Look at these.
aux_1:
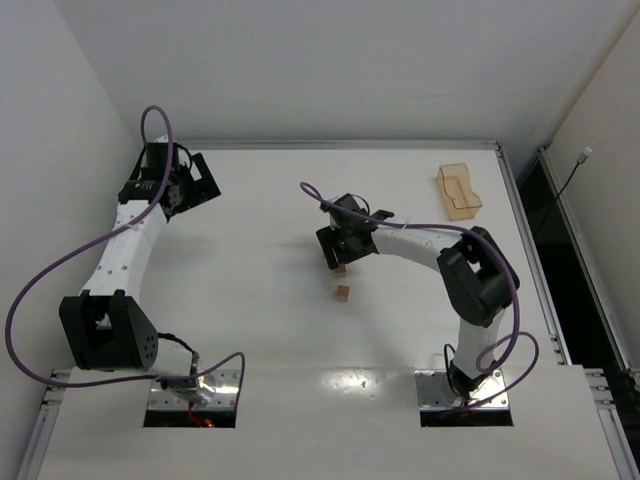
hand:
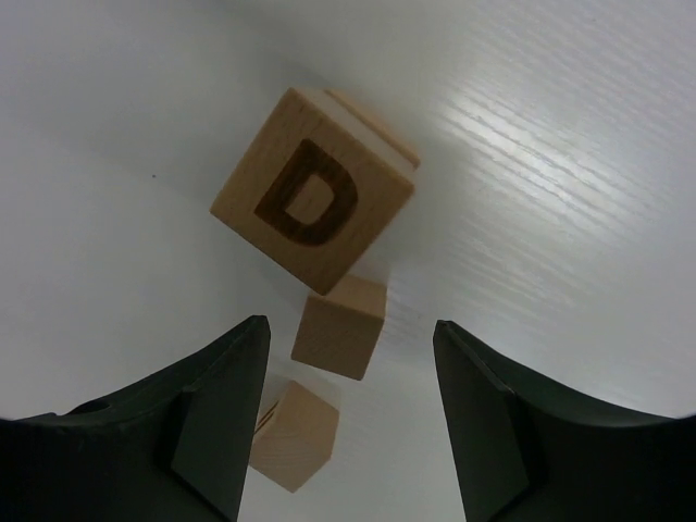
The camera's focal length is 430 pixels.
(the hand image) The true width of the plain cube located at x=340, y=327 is 0.03 m.
